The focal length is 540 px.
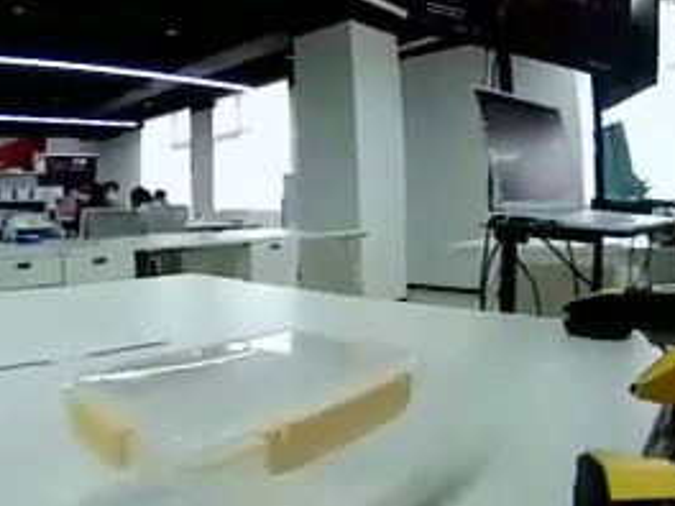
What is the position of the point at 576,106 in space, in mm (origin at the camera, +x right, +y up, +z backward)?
(2281, 1317, -4577)

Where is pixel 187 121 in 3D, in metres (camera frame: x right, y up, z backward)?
(-1.728, 1.538, -5.988)

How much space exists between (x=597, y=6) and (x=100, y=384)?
119.5 cm

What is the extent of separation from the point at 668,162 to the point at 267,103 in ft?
14.060

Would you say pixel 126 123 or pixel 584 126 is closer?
pixel 584 126

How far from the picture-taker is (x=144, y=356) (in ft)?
2.030

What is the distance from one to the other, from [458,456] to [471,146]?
5.126m

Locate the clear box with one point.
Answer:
(239, 399)

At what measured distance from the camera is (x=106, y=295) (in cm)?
107.2

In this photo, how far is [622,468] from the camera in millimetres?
89

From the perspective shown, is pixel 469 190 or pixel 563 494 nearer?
pixel 563 494

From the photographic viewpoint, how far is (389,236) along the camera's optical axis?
4876 mm

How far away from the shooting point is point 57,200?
537.0 centimetres

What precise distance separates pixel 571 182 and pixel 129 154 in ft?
18.965

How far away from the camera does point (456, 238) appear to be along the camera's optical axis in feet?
17.383

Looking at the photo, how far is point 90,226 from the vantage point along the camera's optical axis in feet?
13.172

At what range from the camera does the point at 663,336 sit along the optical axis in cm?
33.8

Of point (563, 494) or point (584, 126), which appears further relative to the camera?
point (584, 126)
